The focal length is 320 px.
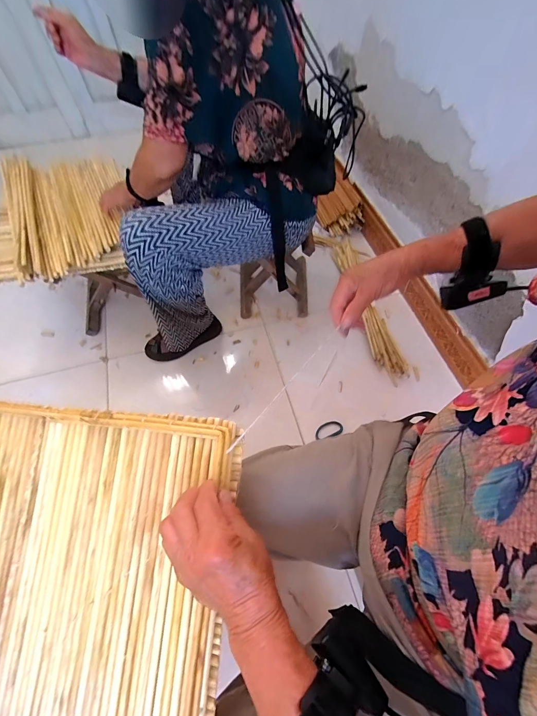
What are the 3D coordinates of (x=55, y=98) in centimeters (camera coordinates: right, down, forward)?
(-85.7, -102.6, 151.6)

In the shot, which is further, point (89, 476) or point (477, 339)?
point (477, 339)

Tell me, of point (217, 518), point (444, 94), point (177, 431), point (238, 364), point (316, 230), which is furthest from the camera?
point (316, 230)

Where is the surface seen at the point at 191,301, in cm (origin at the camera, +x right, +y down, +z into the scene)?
(-18.0, -12.0, 78.6)

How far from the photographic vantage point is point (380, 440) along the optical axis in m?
0.402

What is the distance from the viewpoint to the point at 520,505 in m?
0.163

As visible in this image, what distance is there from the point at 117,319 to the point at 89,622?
92.5 cm

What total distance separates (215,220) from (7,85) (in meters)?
1.408

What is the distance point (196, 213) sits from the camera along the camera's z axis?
683 millimetres

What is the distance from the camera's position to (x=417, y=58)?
624 millimetres

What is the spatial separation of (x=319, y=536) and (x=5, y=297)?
1352mm

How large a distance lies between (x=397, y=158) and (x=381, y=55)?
234 mm

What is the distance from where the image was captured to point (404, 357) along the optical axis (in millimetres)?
891

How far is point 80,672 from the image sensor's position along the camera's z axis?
11.40 inches

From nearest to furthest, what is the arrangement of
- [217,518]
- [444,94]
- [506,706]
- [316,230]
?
[506,706] < [217,518] < [444,94] < [316,230]

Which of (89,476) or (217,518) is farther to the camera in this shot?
(89,476)

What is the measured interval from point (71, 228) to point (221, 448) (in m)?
0.848

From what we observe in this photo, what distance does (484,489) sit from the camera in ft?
0.623

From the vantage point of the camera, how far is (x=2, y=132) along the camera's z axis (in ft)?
5.179

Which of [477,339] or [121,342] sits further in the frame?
[121,342]

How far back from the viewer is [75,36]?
0.805 metres

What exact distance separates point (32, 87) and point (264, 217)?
4.508ft

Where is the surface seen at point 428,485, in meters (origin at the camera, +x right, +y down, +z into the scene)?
(0.130, 0.105, 0.235)
